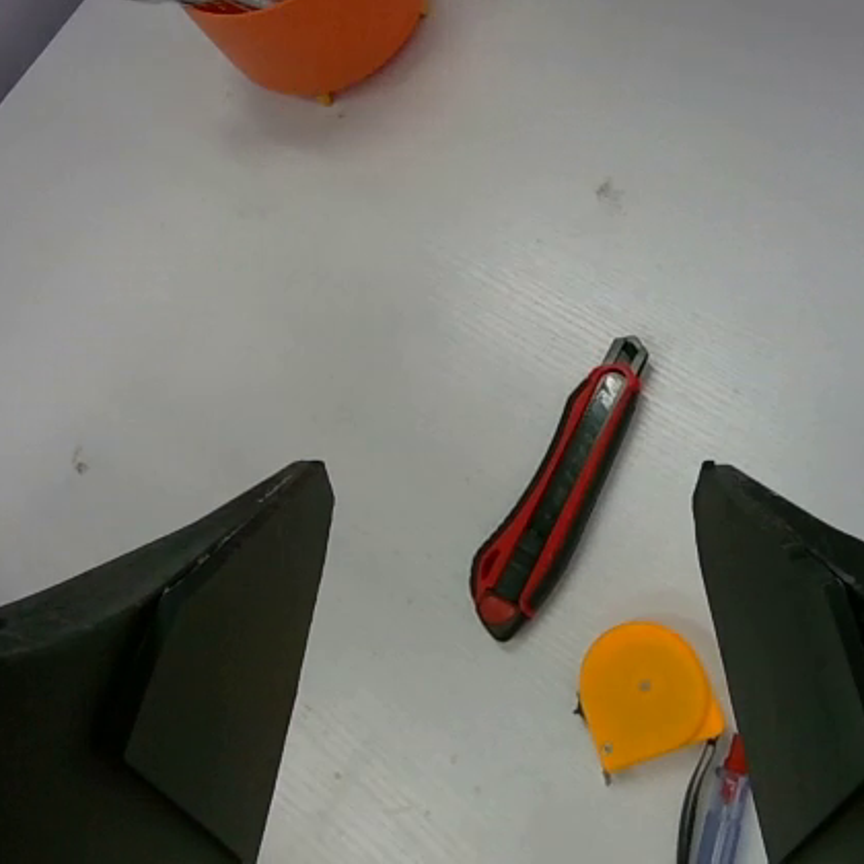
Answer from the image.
Tracing a straight line with your finger from the red-black knife seen at column 562, row 490 toward the blue-red screwdriver seen at column 721, row 813, do you move left or right?
right

Ranked by vertical place in the image, with rank 1 nearest the top edge, which of the red-black knife seen at column 562, row 490 or the orange tape measure seen at column 649, row 694 has the lower-numbered rank?
the red-black knife

For a loop over y counting up from 0 in top-left-origin pixel coordinates, which is reached first, the blue-red screwdriver seen at column 721, row 813 or the red-black knife seen at column 562, row 490?
the red-black knife

Consider two statements: the red-black knife seen at column 562, row 490 is to the right of the blue-red screwdriver seen at column 721, row 813, and the red-black knife seen at column 562, row 490 is to the left of the blue-red screwdriver seen at column 721, row 813. Which statement fails, the second claim or the first claim?
the first claim

Which side should I shove the orange tape measure seen at column 649, row 694 from, right or left, so it slides out of the frame across the more distant side edge?
right

Should a hand pushing the orange tape measure seen at column 649, row 694 toward the gripper rest on its left side, camera's view?
no

